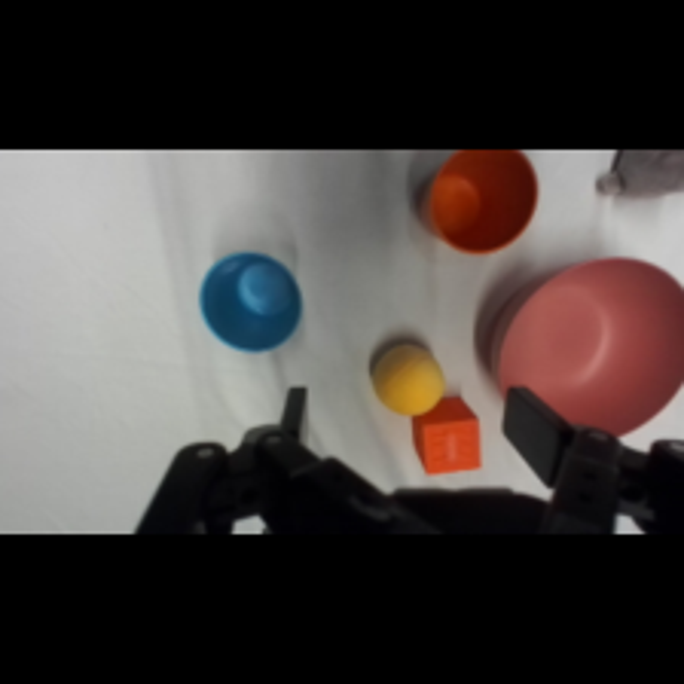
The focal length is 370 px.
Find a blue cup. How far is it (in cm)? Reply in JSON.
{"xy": [251, 303], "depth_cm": 36.3}
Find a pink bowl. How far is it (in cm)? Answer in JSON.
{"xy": [603, 343], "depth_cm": 38.3}
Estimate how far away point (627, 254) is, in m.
0.361
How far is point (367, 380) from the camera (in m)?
0.393
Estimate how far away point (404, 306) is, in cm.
37.1
